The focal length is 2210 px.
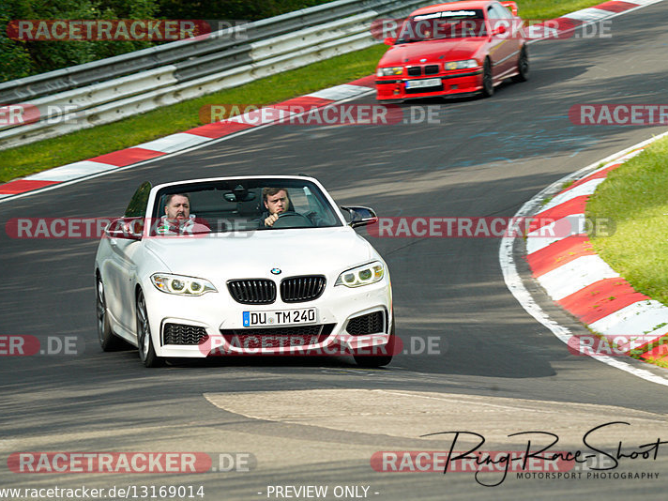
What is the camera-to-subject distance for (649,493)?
31.2 ft

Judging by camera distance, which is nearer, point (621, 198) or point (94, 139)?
point (621, 198)

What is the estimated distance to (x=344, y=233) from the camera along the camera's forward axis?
17.4 metres

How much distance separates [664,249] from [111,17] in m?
30.3

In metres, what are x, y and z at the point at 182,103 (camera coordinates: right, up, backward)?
(-3.03, 2.93, -44.01)

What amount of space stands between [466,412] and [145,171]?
21.8 m

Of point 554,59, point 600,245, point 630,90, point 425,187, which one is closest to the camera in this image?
point 600,245

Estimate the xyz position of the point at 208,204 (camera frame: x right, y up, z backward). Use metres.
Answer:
(-1.04, 0.39, -18.37)

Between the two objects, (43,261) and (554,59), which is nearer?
(43,261)

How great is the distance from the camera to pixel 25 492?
32.6 feet

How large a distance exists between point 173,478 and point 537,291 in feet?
37.0

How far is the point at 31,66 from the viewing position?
47641 mm

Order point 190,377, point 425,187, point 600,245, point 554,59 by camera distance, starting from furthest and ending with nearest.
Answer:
point 554,59
point 425,187
point 600,245
point 190,377

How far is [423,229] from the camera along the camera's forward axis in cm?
2632

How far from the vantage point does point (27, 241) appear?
27692 millimetres

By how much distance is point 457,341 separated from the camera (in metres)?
18.2

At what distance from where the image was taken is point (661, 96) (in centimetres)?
3673

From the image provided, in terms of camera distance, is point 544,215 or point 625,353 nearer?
point 625,353

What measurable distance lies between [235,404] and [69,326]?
790 centimetres

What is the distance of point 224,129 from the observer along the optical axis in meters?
39.6

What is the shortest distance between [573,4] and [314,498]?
48.7 metres

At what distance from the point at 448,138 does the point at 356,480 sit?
25207 mm

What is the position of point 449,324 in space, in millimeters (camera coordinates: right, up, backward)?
(1011, -643, -19258)
